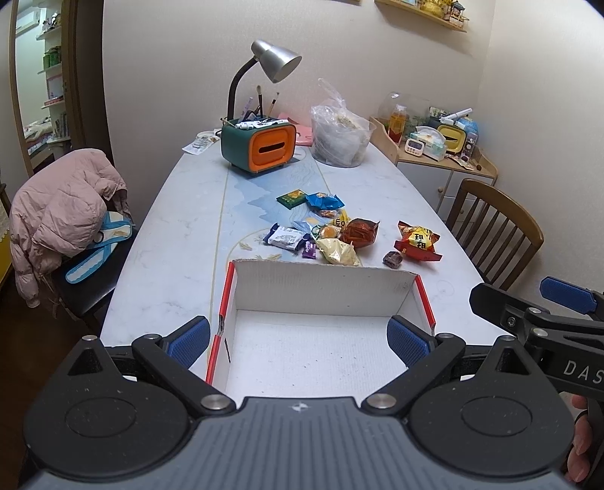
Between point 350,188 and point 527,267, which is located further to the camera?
point 527,267

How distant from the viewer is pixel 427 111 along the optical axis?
1.185 meters

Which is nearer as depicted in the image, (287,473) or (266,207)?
(287,473)

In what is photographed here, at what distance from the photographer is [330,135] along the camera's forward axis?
0.868m

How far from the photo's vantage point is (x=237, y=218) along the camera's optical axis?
64.5cm

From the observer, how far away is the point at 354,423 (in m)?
0.052

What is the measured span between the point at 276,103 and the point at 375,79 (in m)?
0.468

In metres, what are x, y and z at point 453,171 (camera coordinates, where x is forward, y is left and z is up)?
(1.073, -0.677, 0.351)

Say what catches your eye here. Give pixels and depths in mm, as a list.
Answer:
- pale marble-patterned table (181, 234): 582 mm
- green flat packet (291, 196): 719 mm
- grey gooseneck lamp (274, 62): 784 mm
- pink padded jacket (57, 211): 715 mm
- dark red translucent bag (359, 234): 563 mm
- small purple wrapper (309, 250): 571 mm

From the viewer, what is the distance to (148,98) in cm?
99.9

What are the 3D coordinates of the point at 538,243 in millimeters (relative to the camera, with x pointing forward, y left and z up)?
(792, -912, 30)

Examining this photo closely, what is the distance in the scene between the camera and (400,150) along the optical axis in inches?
42.69

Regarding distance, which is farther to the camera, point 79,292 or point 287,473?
point 79,292

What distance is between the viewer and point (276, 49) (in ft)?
2.559

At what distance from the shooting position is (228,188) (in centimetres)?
74.7

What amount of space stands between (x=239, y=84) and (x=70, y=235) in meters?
0.903

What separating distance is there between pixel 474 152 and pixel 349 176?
846 mm

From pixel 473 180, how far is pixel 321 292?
0.998 metres
